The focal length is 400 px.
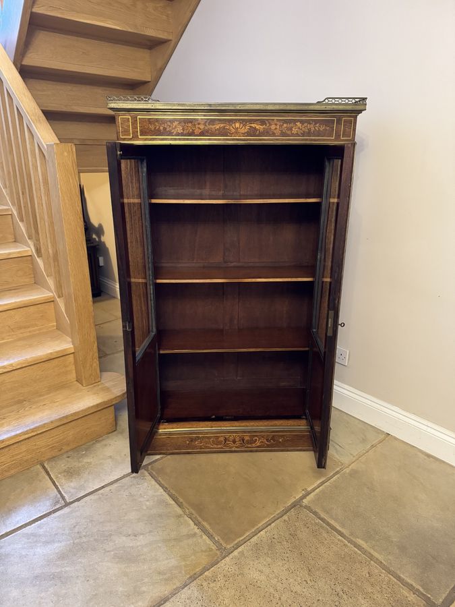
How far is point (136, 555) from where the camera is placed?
1.48m

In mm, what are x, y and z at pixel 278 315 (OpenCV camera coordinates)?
(285, 66, 2236)

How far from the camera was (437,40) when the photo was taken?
5.36 ft

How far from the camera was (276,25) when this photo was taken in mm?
2100

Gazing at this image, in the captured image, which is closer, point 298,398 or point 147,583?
point 147,583

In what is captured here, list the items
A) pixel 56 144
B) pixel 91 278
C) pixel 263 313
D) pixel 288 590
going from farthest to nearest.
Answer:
pixel 91 278 > pixel 263 313 > pixel 56 144 > pixel 288 590

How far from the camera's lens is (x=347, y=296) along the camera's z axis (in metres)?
2.21

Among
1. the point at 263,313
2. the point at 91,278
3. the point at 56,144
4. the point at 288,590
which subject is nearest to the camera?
the point at 288,590

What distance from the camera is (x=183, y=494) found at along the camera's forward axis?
1.76 m

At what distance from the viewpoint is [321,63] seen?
2.00 m

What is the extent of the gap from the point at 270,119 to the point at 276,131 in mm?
47

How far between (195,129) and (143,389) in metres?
1.17

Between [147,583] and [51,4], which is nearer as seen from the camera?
[147,583]

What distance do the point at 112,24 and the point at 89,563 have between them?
2608 mm

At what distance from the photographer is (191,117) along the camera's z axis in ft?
5.03

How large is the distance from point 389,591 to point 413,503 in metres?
0.46

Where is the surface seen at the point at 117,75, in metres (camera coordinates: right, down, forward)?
(-0.70, -1.44, 2.55)

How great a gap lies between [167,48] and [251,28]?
2.14 feet

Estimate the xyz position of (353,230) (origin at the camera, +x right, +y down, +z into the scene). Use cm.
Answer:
(66, -38, 210)

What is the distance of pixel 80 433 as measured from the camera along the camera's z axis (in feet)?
6.74

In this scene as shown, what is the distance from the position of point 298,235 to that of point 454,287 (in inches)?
30.0

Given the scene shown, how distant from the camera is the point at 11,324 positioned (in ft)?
7.14
